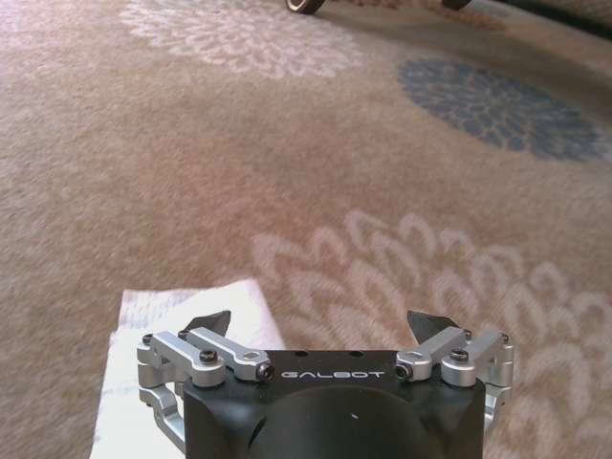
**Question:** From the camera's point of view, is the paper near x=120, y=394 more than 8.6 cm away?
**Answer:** yes

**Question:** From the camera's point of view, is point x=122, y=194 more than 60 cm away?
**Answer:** no

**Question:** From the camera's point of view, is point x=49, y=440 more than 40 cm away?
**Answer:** no

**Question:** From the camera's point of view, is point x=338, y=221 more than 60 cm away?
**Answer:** no

